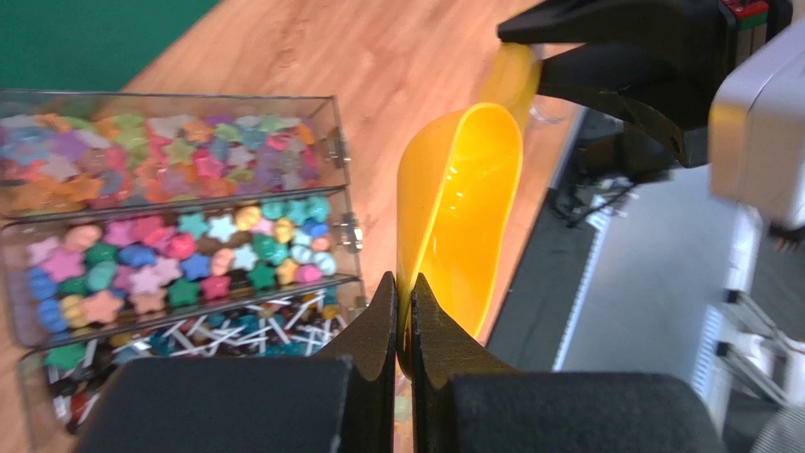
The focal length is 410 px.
The side of the gripper that the yellow scoop at 463,198 is on is the right.
In the gripper's forward direction, the gap from the tips to the yellow scoop at 463,198 measures 5.9 centimetres.
